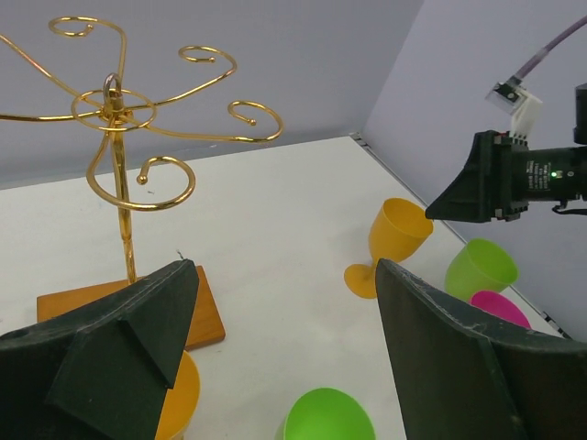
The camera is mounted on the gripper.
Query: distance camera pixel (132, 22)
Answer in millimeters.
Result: 533 millimeters
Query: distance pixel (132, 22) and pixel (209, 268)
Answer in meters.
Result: 0.391 meters
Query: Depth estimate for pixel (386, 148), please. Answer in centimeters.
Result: 101.2 centimeters
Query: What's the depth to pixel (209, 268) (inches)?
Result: 22.7 inches
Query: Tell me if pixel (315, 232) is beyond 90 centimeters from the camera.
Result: no
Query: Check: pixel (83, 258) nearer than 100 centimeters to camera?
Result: yes
